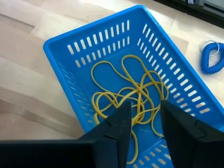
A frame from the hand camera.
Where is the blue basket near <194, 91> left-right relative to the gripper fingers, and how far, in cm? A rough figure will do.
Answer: 5 cm to the right
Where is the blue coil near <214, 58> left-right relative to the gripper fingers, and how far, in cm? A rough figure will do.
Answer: 11 cm to the right
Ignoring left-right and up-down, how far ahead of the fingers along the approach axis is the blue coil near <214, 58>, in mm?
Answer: approximately 125 mm
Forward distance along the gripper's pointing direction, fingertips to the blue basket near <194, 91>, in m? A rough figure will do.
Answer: approximately 0.05 m
